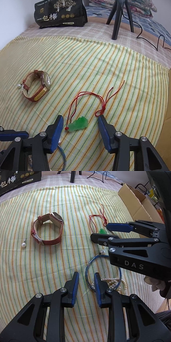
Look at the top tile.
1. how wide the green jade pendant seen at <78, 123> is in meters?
0.015
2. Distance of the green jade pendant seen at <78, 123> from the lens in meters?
0.117
